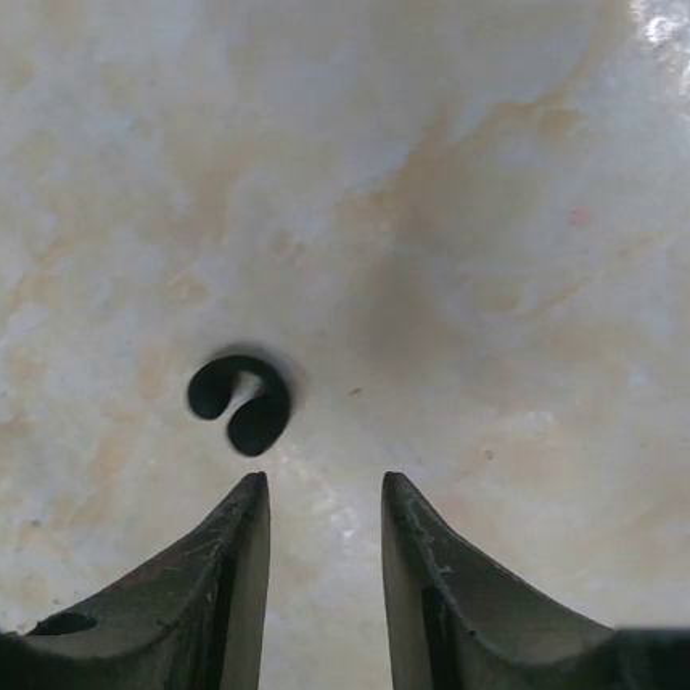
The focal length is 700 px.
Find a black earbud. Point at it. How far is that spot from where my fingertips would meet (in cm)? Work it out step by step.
Where the fingertips would meet: at (325, 487), depth ≈ 14.9 cm
Black earbud: at (256, 425), depth ≈ 17.6 cm
Forward = object depth - fingertip depth = 17.6 - 14.9 = 2.7 cm
Right of the fingertips ≈ -1.8 cm
Down from the fingertips ≈ -1.2 cm
Straight-line distance = √(forward² + right² + down²) = √(2.7² + (-1.8)² + (-1.2)²) = 3.5 cm
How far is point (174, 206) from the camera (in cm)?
16.6
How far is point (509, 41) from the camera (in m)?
0.134
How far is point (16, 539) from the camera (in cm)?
22.9
